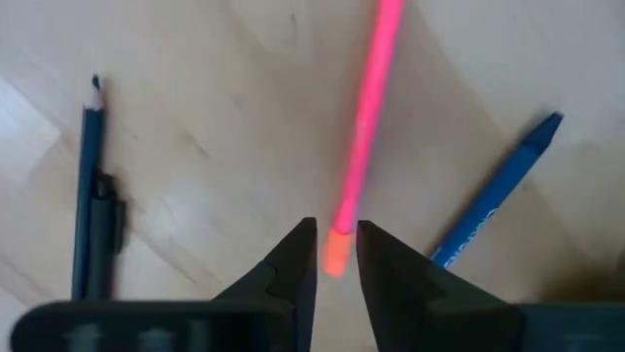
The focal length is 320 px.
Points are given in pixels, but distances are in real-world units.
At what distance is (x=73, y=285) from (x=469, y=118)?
0.207 metres

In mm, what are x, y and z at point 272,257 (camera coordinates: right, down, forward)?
(-9, 19, 74)

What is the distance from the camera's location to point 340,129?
0.400 feet

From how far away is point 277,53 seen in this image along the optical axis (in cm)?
11.4

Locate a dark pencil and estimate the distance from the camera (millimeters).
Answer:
(89, 185), 143 millimeters

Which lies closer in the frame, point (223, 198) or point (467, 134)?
point (467, 134)

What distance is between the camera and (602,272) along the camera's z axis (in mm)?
129

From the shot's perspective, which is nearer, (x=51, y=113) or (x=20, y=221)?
(x=51, y=113)

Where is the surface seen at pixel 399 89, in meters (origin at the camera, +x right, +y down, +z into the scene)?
(0.031, -0.031, 0.113)

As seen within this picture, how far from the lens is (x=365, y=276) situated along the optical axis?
4.00 inches

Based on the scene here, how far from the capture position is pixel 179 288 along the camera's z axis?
171mm

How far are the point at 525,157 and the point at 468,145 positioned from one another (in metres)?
0.019

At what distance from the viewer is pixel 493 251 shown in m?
0.133

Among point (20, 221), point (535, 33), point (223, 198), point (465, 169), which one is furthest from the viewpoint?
point (20, 221)

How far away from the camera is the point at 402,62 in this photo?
109 millimetres

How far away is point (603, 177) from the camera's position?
0.114 m

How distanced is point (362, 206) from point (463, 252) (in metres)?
0.048

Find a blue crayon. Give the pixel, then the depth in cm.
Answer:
(499,191), 11.8 cm

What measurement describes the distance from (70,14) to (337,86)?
105 mm

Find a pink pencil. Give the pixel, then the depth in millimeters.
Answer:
(369, 116), 115 millimeters
